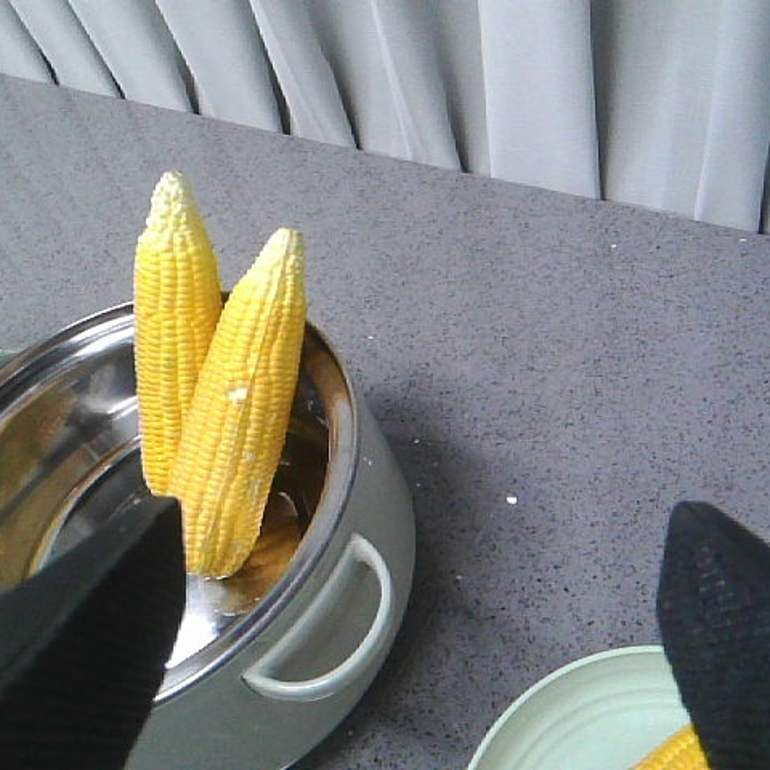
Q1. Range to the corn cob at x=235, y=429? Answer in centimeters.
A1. 37.8

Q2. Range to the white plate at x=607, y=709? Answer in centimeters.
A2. 38.1

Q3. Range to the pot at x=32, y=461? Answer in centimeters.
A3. 44.4

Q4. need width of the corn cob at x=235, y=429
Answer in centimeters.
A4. 4.6

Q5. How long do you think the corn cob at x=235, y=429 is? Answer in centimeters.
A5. 17.4

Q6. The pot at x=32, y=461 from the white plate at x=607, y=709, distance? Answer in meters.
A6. 0.331

